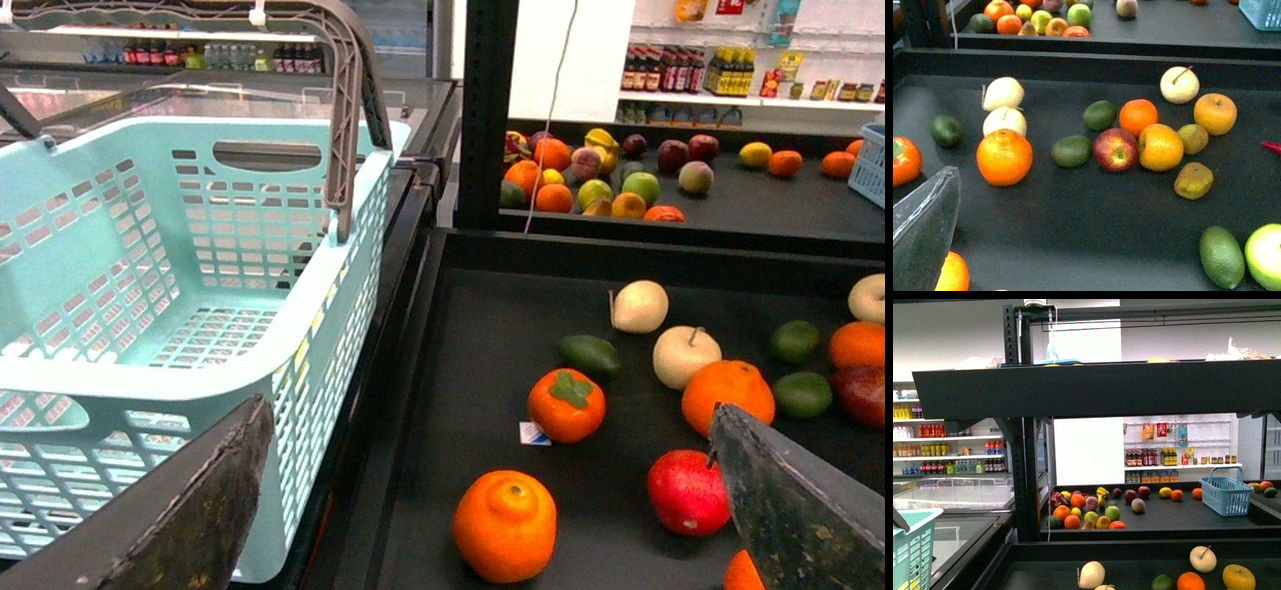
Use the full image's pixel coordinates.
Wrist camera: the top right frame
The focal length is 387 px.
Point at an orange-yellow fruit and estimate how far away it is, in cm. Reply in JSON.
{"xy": [1161, 146], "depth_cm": 69.0}
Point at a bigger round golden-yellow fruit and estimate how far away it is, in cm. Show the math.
Location: (1215, 113)
Edge pixels: (1194, 114), (1237, 114)
Apparent size = 1237 - 1194 = 43 px
Real size ≈ 8.5 cm
Depth = focal length × real size / apparent size = 387 × 8.5 / 43 = 76.5 cm
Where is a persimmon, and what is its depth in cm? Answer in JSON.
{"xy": [894, 160], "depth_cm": 64.9}
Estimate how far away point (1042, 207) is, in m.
0.646
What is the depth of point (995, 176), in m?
0.657
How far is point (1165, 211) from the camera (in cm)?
63.4
